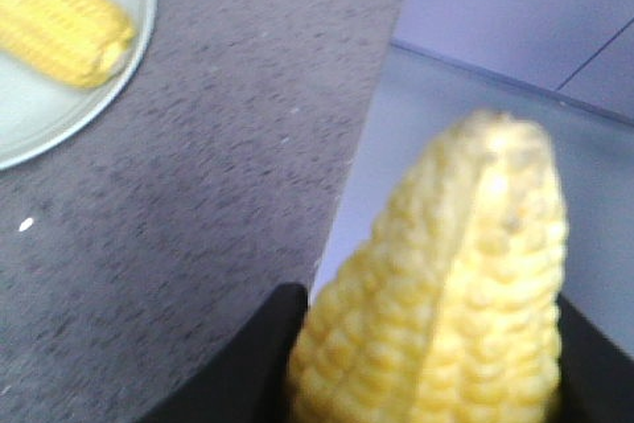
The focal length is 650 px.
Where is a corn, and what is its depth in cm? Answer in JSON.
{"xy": [420, 385], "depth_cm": 8.1}
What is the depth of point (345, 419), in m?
0.074
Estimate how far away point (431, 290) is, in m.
0.082
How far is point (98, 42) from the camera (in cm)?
33.0
